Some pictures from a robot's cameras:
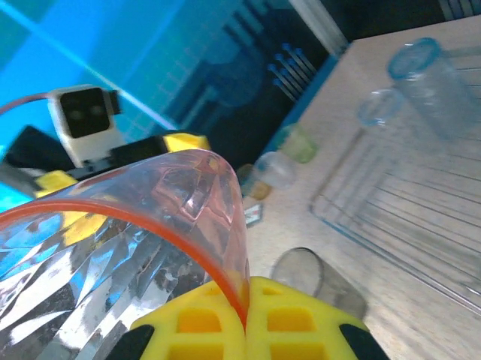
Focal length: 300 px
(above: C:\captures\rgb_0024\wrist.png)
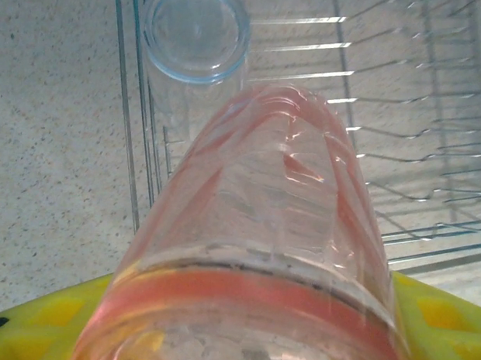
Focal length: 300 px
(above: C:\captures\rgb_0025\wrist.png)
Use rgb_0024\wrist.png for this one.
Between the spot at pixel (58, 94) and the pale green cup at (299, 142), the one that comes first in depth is the spot at pixel (58, 94).
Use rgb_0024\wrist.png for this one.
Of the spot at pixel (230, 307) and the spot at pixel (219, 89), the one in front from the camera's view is the spot at pixel (230, 307).
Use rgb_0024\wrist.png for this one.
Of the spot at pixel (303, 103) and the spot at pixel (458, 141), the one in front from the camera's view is the spot at pixel (458, 141).
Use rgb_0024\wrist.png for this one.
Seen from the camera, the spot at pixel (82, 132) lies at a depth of 0.267 m.
